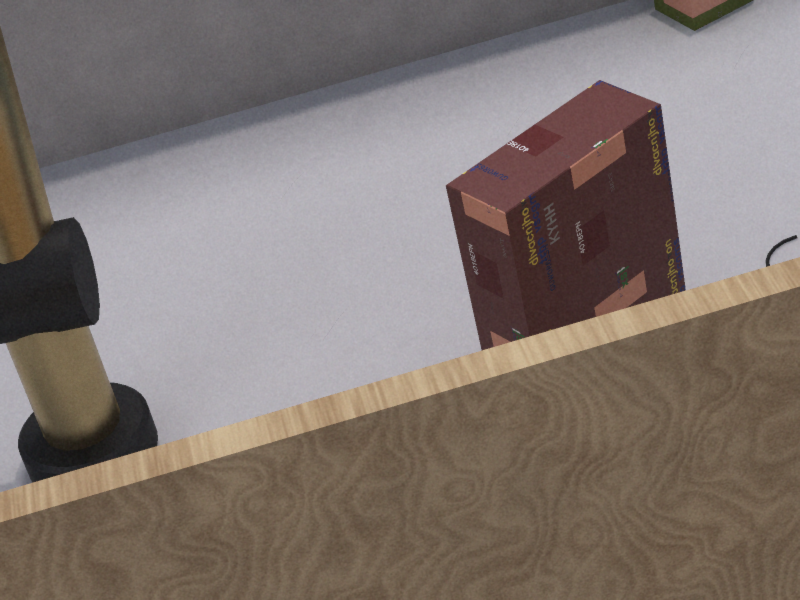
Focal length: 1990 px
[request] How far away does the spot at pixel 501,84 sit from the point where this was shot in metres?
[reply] 1.93 m
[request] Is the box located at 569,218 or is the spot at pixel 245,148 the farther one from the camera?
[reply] the spot at pixel 245,148
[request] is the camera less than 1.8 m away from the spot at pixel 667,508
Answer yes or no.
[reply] yes
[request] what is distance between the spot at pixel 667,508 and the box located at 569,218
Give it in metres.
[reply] 0.50 m
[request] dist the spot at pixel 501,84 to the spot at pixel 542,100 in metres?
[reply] 0.06 m
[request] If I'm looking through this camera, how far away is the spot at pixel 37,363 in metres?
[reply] 1.51 m
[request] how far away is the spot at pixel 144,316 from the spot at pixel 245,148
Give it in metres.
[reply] 0.25 m
